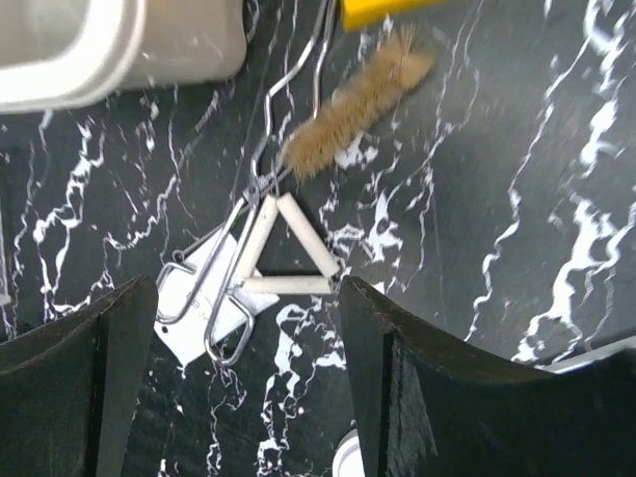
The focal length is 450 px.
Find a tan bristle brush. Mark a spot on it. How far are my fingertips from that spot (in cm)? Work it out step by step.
Where the fingertips would meet: pixel (245, 285), depth ≈ 14.9 cm
Tan bristle brush: pixel (395, 71), depth ≈ 21.9 cm
Forward = object depth - fingertip depth = 21.9 - 14.9 = 7.0 cm
Right of the fingertips ≈ 7.0 cm
Down from the fingertips ≈ -9.6 cm
Straight-line distance = √(forward² + right² + down²) = √(7.0² + 7.0² + (-9.6)²) = 13.8 cm
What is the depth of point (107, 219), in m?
0.332
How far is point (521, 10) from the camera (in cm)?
21.4
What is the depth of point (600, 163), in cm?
21.4
